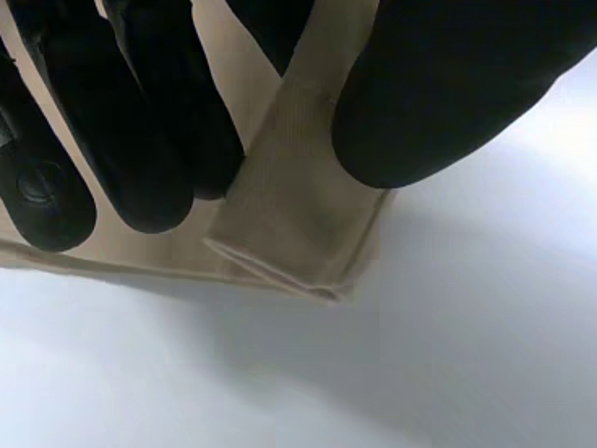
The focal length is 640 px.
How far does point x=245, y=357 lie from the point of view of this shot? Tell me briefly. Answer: About 23.3 cm from the camera.
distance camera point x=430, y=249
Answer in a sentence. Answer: That's 23.6 cm.
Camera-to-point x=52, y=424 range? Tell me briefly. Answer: Looks like 23.6 cm.
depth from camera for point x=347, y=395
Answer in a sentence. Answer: The depth is 22.2 cm.
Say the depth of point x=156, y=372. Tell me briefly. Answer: Roughly 23.6 cm.
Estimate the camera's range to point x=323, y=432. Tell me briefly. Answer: Close to 21.9 cm.
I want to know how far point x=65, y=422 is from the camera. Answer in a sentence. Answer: Its depth is about 23.5 cm.
